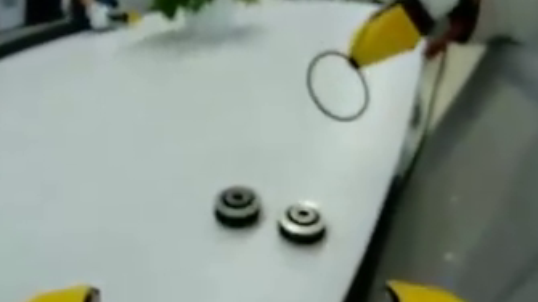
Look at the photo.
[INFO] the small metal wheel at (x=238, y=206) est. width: 1.7 inches
